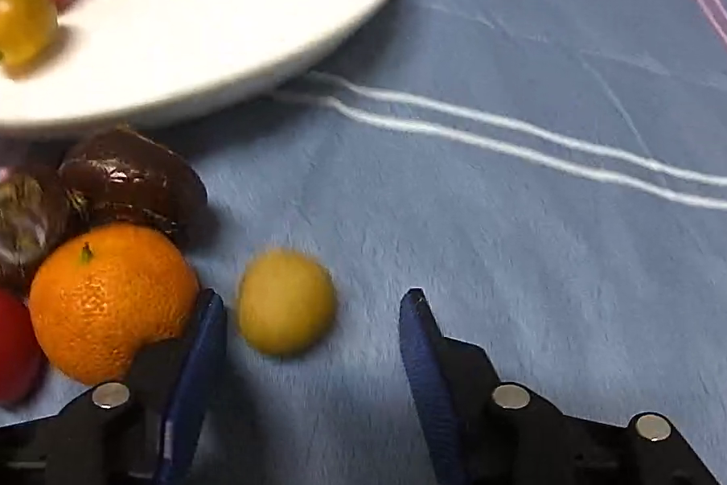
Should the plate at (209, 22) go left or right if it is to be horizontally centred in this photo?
Right

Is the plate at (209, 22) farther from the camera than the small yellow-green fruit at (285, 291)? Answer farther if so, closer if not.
Farther

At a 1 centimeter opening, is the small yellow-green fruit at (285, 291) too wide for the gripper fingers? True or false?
True

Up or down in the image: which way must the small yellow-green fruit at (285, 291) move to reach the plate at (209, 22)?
Up

